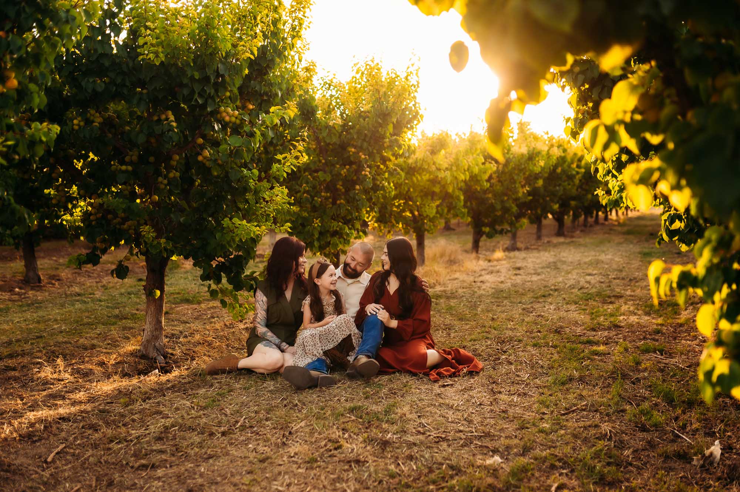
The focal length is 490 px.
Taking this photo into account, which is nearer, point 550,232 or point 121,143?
point 121,143

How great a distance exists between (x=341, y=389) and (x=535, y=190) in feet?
66.9

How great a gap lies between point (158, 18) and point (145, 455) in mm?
4035

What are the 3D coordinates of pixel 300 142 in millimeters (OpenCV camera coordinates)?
(-969, -1455, 6914)

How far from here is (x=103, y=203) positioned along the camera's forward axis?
17.4 ft

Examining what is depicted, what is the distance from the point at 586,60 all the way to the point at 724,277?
9.17 ft

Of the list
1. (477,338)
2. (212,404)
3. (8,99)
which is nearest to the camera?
(8,99)

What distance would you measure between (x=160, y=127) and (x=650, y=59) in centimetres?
443

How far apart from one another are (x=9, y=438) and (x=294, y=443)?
2.37m

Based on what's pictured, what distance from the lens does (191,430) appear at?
13.3 feet

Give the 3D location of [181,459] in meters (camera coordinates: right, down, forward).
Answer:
(-1.38, 1.57, 3.61)

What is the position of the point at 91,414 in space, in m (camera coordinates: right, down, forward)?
(-2.51, 1.52, 4.44)

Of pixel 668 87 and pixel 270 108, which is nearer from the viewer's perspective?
pixel 668 87

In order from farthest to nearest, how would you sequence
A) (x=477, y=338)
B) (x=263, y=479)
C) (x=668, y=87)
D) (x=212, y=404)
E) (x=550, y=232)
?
(x=550, y=232) > (x=477, y=338) > (x=212, y=404) > (x=263, y=479) > (x=668, y=87)

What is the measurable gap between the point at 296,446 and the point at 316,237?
5.40m

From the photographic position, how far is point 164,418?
4.29 metres

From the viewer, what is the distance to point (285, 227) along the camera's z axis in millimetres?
6484

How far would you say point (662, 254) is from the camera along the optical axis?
17.4m

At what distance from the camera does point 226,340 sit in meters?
7.33

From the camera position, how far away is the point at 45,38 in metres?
2.84

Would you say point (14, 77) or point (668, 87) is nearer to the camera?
point (668, 87)

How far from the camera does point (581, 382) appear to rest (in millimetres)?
5105

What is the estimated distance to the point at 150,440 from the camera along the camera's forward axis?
390 centimetres
